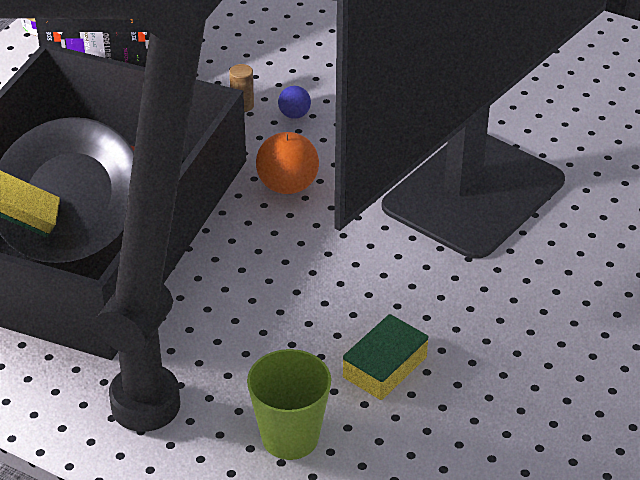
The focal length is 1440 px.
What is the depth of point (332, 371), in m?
1.691
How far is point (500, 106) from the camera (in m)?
2.070
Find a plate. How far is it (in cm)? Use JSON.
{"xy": [79, 182], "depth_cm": 183.0}
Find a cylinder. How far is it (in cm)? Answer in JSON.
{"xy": [243, 82], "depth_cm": 202.2}
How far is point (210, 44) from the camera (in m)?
2.183
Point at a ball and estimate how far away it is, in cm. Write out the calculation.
Location: (294, 102)
Edges: (278, 102), (310, 102)
Size in pixels = 310 - 278 = 32 px
Actual size ≈ 4.5 cm
Distance from the camera = focal length * actual size / size in pixels = 1440 * 4.5 / 32 = 202.5 cm
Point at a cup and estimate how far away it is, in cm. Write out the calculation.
Location: (289, 390)
Edges: (272, 454), (296, 349)
Size in pixels = sqrt((296 - 272)^2 + (454 - 349)^2) = 108 px
Actual size ≈ 11.9 cm
Distance from the camera = focal length * actual size / size in pixels = 1440 * 11.9 / 108 = 158.7 cm
